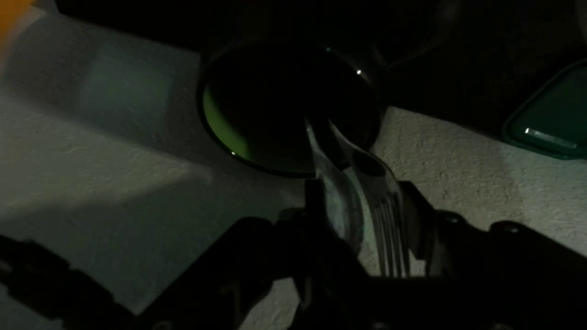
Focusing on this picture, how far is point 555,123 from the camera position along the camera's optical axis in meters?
0.259

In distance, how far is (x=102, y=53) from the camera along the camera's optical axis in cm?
24.7

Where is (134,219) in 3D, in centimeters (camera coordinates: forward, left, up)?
(17.9, 8.6, -2.9)

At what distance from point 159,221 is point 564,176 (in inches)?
12.20

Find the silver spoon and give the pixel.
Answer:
(342,201)

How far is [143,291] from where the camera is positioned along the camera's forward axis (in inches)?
6.29

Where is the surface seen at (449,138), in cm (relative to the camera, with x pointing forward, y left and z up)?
(27.6, -12.6, 2.3)

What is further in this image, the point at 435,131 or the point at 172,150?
the point at 435,131

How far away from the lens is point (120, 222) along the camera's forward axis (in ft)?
0.580

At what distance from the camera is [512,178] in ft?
0.862

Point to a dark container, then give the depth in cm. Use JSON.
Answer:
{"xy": [222, 129], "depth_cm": 17.1}

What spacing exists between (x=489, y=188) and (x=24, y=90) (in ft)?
1.069

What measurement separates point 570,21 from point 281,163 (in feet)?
0.644

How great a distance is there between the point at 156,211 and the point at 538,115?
0.277 m

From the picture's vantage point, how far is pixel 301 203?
20.7cm

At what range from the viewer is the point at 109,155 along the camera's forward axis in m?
0.199

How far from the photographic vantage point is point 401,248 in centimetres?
14.9

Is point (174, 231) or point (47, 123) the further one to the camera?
point (47, 123)

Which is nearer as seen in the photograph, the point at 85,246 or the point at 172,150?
the point at 85,246
